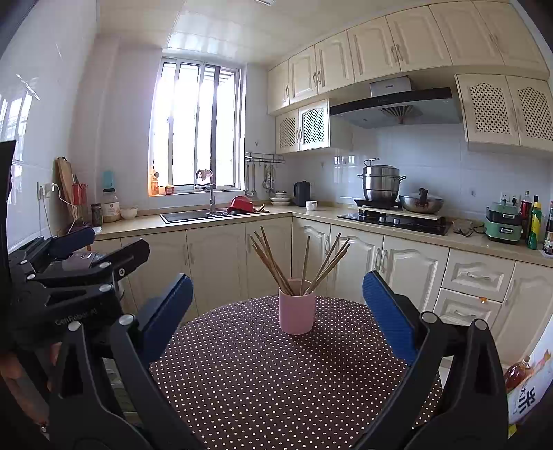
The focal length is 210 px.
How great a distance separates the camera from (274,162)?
2.26 m

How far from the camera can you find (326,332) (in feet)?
1.42

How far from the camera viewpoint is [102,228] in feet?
3.33

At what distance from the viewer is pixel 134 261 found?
120 millimetres

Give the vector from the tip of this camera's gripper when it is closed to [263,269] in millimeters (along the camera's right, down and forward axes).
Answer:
(-116, 402, 1511)

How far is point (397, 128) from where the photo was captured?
145.0 cm

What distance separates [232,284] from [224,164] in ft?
3.87

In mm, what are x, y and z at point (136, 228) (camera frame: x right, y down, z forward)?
(-854, 88, 1076)

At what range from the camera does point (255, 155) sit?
6.961 ft

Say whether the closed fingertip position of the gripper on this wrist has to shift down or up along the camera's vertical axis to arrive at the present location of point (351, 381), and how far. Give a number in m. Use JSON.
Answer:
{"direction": "down", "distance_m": 0.264}

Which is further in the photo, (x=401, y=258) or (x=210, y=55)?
(x=210, y=55)

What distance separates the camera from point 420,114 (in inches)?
43.58

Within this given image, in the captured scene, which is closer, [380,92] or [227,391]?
[227,391]

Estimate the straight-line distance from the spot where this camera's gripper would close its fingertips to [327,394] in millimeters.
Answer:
307

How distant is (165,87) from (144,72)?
0.908ft

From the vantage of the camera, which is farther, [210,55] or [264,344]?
[210,55]

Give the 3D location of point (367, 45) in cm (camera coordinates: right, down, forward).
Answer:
(64.9, -121.4, 108.3)

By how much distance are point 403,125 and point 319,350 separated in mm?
1703

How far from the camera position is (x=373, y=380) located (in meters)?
0.27

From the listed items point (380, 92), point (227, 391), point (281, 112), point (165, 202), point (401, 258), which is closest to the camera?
point (227, 391)

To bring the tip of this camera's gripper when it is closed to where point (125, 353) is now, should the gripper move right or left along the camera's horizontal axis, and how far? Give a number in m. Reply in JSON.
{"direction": "left", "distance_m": 0.051}

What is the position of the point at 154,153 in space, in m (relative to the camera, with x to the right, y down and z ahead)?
(-1.086, -0.528, 1.594)

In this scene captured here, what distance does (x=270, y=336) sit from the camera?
42.4cm

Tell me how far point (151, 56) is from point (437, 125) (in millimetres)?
2487

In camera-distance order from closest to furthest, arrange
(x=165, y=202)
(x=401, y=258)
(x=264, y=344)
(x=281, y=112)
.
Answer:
(x=264, y=344), (x=401, y=258), (x=165, y=202), (x=281, y=112)

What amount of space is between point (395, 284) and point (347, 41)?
177.7cm

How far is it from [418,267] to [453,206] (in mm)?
656
